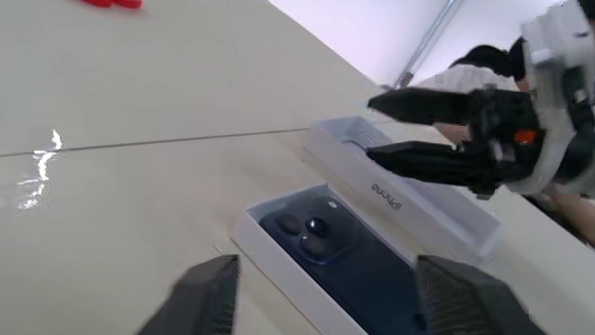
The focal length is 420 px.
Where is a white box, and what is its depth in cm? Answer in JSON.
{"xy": [445, 220], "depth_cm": 37.3}
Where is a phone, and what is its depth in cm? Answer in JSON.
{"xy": [352, 254], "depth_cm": 25.1}
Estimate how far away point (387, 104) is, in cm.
32.8
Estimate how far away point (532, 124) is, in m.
0.268
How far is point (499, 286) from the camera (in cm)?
8.0
